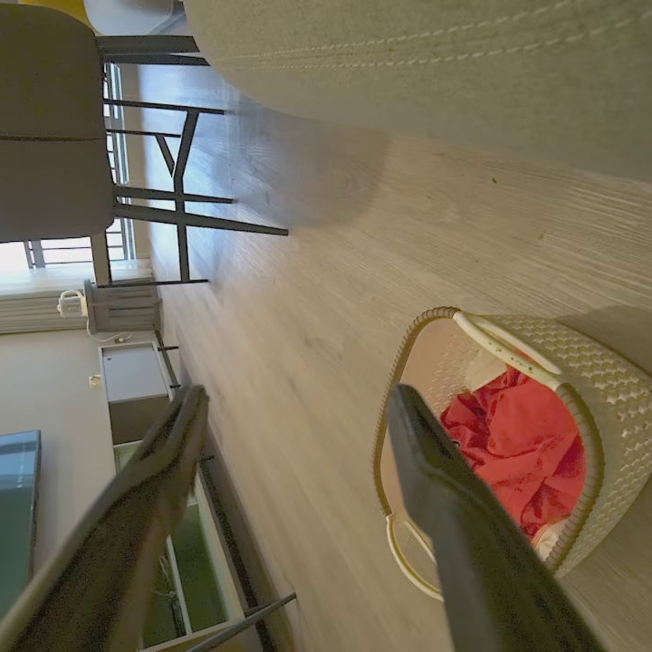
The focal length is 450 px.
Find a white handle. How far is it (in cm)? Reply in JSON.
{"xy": [537, 368], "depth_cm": 34.1}
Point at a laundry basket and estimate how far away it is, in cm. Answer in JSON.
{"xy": [614, 399], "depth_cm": 33.5}
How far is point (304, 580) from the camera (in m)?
1.321
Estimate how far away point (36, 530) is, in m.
2.030
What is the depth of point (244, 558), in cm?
207.3
